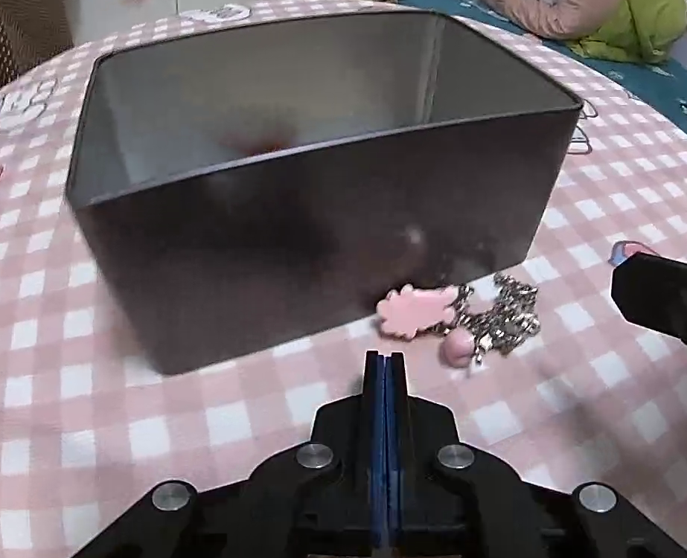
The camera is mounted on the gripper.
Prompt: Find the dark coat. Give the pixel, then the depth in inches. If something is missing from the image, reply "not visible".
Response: not visible

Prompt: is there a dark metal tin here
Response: Yes.

